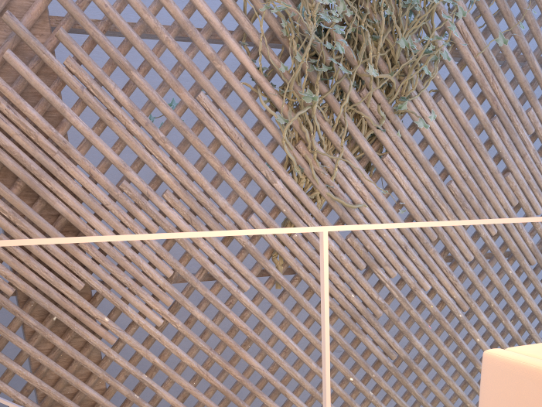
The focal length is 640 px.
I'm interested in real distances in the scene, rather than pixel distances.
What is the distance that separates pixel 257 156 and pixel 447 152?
84 cm

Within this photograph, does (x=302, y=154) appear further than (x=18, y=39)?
Yes

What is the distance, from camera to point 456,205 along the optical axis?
114 inches

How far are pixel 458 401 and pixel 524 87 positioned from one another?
2.28 meters

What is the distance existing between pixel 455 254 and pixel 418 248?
0.20 m

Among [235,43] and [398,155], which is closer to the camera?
[235,43]

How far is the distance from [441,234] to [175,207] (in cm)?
115

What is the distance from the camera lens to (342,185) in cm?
269

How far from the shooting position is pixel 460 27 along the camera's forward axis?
2.91 meters

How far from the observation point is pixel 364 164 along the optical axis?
2796 mm

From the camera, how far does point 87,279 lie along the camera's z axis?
229 cm

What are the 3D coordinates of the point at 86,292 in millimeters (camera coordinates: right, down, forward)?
(-657, 298, 2373)

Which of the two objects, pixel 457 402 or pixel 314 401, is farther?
pixel 457 402

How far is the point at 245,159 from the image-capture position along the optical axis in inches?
99.8

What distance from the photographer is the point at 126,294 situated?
2334 mm

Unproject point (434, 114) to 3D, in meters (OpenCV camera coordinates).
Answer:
(0.58, -0.29, 2.56)

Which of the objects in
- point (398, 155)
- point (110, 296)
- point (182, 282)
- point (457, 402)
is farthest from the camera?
point (457, 402)

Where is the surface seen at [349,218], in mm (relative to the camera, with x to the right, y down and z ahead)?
(309, 57, 2697)

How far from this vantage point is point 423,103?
2840 mm

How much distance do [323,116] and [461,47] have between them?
643mm

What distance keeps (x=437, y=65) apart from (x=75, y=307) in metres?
1.62

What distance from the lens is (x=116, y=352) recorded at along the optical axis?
7.63ft

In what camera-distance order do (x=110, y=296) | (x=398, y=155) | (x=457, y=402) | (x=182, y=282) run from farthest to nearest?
(x=457, y=402)
(x=398, y=155)
(x=182, y=282)
(x=110, y=296)
